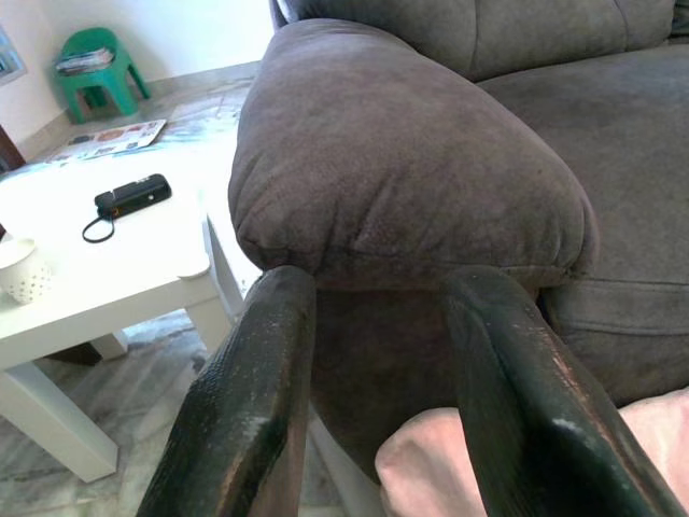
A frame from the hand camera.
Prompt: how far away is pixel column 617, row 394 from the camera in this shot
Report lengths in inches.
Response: 15.6 in.

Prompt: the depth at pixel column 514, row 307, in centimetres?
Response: 7.3 cm.

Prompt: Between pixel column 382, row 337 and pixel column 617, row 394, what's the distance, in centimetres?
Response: 23.7 cm.

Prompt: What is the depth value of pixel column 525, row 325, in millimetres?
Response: 68 mm.

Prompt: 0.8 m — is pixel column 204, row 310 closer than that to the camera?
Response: Yes.

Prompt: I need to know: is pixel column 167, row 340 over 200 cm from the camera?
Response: No.

